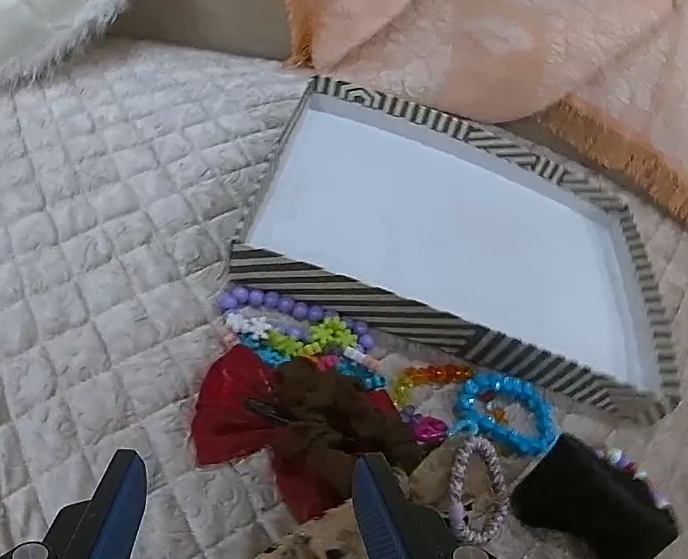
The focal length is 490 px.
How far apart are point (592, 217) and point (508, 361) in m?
0.252

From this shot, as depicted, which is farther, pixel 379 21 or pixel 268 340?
pixel 379 21

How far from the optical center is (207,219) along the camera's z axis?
1.049 feet

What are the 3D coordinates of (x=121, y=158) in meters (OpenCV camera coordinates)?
(-0.165, -0.097, 0.340)

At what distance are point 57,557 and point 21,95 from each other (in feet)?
1.498

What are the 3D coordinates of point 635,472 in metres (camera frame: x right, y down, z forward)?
(0.206, 0.119, 0.273)

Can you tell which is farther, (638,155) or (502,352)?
(638,155)

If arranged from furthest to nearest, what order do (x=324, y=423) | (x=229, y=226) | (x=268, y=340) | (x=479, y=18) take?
(x=479, y=18) > (x=229, y=226) > (x=268, y=340) > (x=324, y=423)

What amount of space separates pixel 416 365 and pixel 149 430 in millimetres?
155

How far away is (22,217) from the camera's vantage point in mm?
281

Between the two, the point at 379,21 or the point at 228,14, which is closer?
the point at 379,21

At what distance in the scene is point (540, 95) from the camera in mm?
466

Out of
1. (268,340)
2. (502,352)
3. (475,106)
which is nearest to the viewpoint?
(268,340)

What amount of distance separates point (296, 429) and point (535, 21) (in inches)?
17.93

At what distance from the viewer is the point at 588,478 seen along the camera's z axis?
0.717ft

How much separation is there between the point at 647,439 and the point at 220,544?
310mm

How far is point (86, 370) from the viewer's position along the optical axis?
224 mm

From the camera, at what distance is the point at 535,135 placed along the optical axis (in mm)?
521

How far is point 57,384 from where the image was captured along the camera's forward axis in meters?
0.215

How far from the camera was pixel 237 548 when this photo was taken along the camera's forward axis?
0.623 ft

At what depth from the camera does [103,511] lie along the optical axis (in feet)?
0.254

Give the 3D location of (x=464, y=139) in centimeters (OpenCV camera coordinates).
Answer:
(11.3, -12.9, 42.9)

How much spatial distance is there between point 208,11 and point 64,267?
38.7cm
